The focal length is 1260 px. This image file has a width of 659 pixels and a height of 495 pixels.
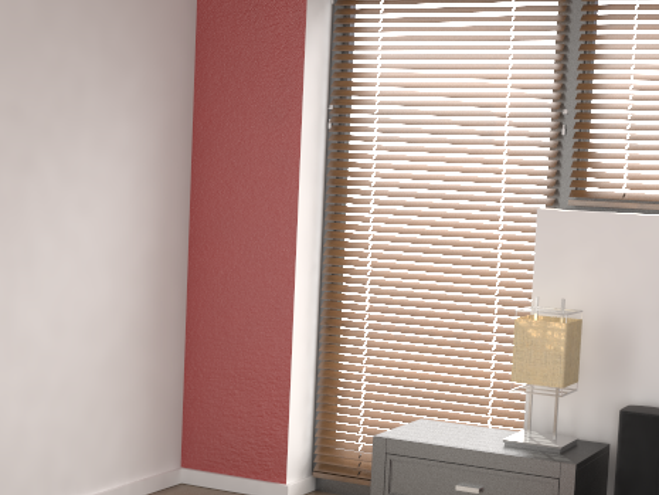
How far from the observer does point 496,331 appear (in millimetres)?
4705

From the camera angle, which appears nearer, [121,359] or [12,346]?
[12,346]

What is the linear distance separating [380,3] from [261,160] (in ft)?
2.54

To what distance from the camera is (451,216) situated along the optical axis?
4785mm

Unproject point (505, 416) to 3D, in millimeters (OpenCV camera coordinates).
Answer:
(663, 636, 4692)

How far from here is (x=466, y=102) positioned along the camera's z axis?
4757 millimetres

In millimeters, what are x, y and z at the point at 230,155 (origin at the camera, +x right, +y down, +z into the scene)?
(-391, -363, 5031)

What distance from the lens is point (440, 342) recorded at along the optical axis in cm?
482

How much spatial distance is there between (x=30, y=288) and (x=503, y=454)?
1.69 metres

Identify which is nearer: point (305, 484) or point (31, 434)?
point (31, 434)

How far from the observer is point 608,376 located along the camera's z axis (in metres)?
4.23

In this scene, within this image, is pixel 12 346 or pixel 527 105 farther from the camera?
pixel 527 105

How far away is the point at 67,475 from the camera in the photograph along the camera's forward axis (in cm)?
453

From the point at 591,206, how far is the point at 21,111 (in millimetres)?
2004

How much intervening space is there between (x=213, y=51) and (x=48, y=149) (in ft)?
3.17

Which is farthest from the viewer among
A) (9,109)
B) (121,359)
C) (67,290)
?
(121,359)

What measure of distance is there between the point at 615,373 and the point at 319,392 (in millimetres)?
1328

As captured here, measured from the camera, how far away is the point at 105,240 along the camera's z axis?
466cm

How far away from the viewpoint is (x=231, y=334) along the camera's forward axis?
505 centimetres

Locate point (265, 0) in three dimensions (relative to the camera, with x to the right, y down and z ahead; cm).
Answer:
(-24, -95, 494)

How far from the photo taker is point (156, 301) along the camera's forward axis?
496 cm

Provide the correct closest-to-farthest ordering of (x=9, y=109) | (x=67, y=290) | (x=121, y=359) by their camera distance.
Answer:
(x=9, y=109) → (x=67, y=290) → (x=121, y=359)

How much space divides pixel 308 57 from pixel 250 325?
42.2 inches
